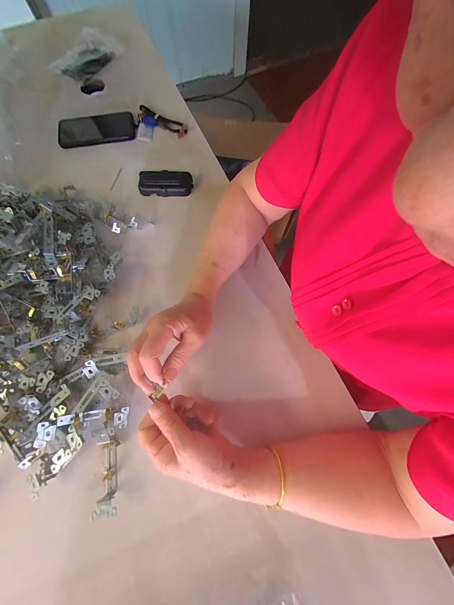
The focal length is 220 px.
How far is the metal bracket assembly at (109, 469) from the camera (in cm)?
31.4
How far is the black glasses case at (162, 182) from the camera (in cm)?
46.2
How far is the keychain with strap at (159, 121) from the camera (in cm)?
52.1
